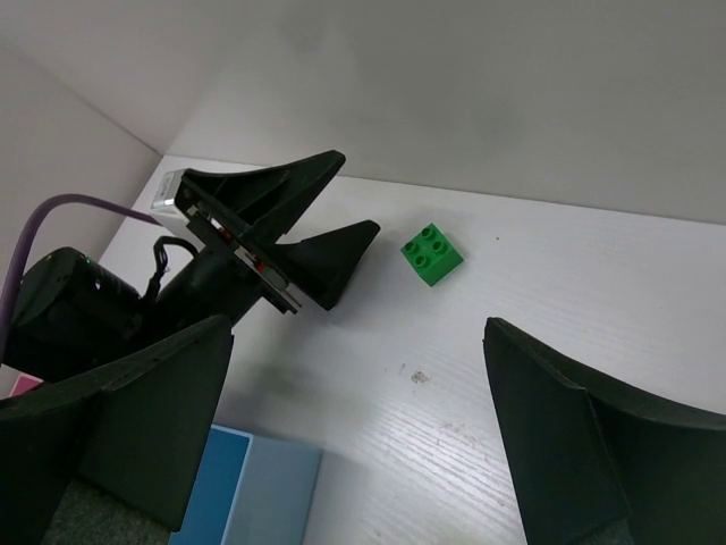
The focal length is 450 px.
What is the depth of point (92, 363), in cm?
27.4
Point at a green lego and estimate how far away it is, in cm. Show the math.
Location: (432, 256)
Edge pixels: (416, 236), (446, 273)
Apparent size = √((446 - 416)² + (273 - 236)²) = 48 px
Actual size ≈ 3.6 cm
Distance = focal length · actual size / apparent size = 450 · 3.6 / 48 = 33.8 cm
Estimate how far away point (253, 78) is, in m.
0.34
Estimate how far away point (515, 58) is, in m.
0.20
